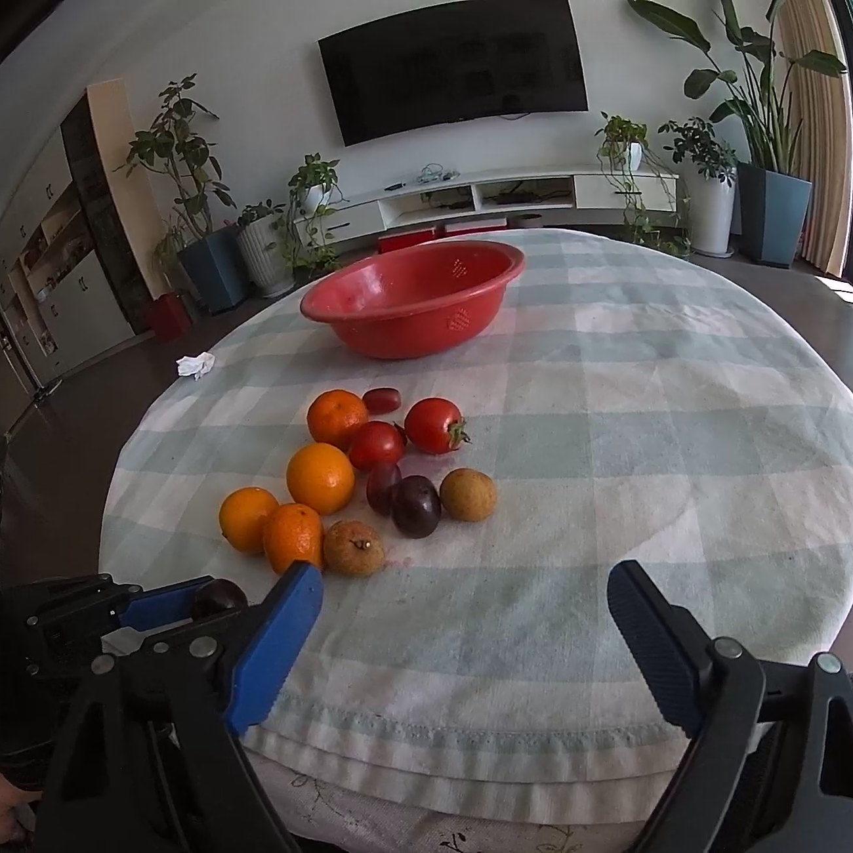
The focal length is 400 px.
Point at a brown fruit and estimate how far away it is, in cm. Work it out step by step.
Position in the image: (466, 493)
Endpoints: (439, 495), (497, 495)
Size in pixels = 497 - 439 = 58 px
Real size ≈ 2.7 cm
Depth = focal length * real size / size in pixels = 400 * 2.7 / 58 = 18.6 cm
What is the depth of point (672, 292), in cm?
34.9
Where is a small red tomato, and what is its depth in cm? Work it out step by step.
Position in the image: (434, 424)
Endpoints: (421, 400), (447, 452)
Size in pixels = sqrt((447 - 421)^2 + (452 - 400)^2) = 58 px
Real size ≈ 3.4 cm
Depth = focal length * real size / size in pixels = 400 * 3.4 / 58 = 23.4 cm
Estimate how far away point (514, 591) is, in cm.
16.6
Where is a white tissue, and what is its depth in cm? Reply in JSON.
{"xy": [193, 365], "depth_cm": 38.1}
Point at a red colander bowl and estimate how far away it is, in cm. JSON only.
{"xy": [397, 321], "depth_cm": 26.2}
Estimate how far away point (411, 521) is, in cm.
18.8
